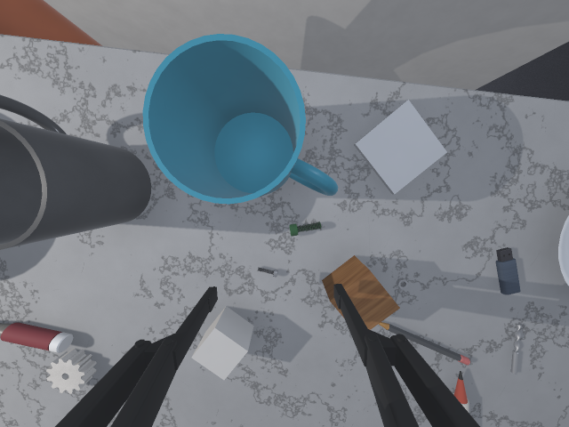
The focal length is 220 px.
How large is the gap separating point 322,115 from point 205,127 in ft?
0.369

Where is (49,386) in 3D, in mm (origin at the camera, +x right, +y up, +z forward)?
(-274, -202, 258)

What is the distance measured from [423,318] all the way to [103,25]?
41.84 inches

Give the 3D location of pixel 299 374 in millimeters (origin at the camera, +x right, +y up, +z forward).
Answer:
(17, -184, 253)

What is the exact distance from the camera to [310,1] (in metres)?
0.497

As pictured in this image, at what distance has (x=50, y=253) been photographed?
0.783 ft

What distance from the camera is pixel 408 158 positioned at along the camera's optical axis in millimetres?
219

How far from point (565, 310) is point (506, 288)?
0.081 meters

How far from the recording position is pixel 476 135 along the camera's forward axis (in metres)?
0.222

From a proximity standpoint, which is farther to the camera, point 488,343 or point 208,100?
point 488,343

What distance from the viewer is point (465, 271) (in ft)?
0.781

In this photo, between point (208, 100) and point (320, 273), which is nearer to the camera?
point (208, 100)

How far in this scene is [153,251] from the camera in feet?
0.780

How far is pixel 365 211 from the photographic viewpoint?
231 millimetres

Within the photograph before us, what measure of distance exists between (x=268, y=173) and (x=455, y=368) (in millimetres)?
304

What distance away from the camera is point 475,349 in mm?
248

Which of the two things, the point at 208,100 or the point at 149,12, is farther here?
the point at 149,12
